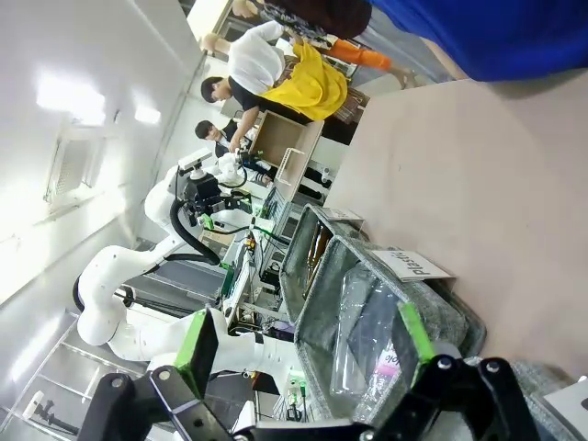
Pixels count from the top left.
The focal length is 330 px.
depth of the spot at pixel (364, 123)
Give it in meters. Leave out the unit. 0.92
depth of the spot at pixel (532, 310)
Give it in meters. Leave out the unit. 0.26
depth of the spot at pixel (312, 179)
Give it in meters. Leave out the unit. 2.15
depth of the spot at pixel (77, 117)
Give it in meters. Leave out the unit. 2.29
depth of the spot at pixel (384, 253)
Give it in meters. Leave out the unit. 0.46
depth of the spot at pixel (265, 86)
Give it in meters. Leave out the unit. 2.12
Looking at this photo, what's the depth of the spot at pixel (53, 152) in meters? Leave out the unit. 2.13
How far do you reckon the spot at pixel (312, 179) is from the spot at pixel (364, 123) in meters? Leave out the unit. 1.23
